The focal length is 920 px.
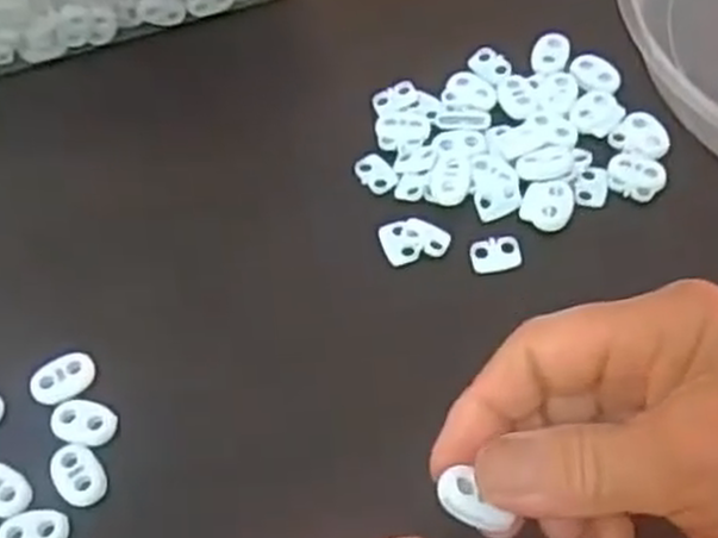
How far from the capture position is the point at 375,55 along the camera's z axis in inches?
15.97

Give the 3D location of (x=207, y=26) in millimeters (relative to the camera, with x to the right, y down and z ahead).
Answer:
(-69, -111, 429)

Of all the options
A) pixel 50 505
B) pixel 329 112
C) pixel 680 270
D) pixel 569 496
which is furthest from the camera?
pixel 329 112

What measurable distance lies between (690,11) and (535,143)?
0.358 feet

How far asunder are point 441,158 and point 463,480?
163mm

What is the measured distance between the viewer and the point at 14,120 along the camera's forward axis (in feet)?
1.346

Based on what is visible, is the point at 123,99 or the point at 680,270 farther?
the point at 123,99

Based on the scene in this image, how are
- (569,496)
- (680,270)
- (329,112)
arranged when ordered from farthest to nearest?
(329,112) → (680,270) → (569,496)

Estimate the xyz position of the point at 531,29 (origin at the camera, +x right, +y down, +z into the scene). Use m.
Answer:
(0.076, -0.105, 0.407)

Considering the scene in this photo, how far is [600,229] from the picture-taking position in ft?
1.159

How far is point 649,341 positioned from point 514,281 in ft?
0.389

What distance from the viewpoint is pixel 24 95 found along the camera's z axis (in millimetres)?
420

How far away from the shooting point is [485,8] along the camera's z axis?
41.8cm

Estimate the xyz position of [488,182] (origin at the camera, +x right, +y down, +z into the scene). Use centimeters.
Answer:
(5.1, -3.4, 36.0)

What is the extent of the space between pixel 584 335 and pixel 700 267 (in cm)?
13.2

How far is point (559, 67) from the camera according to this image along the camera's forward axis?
0.392 meters

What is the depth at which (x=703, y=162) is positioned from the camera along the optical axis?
35.8 centimetres

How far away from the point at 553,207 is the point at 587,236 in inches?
0.68

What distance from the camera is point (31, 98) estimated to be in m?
0.419

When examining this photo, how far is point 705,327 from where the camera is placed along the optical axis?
0.738ft

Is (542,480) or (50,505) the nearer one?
(542,480)

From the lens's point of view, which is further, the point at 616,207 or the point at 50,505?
the point at 616,207

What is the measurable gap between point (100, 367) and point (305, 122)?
0.132 metres
